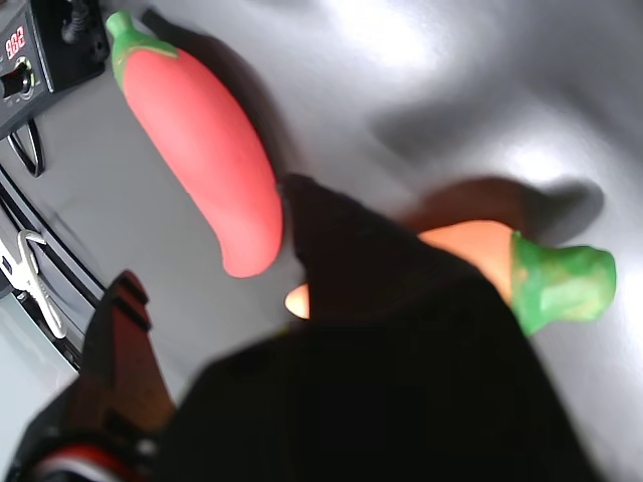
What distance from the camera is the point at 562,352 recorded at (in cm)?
16.1

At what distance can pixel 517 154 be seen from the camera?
13.1 cm

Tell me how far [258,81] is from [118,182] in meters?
0.129

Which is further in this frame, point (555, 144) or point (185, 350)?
point (185, 350)

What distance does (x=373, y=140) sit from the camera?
0.155 meters

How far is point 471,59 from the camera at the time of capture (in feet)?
0.402

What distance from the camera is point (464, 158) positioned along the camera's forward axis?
142 mm

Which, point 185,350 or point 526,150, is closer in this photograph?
point 526,150

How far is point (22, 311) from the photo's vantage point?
0.473 m

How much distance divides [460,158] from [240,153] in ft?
0.266

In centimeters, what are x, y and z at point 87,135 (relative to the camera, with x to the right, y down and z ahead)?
(-14.0, -6.9, 23.5)

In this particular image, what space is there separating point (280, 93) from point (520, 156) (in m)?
0.093

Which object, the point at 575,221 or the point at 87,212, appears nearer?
the point at 575,221

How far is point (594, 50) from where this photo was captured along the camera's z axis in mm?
99

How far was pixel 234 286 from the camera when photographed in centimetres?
24.0

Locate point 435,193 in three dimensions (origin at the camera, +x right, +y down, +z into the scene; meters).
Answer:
(0.046, -0.019, 0.154)

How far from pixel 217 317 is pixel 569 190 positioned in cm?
21.2
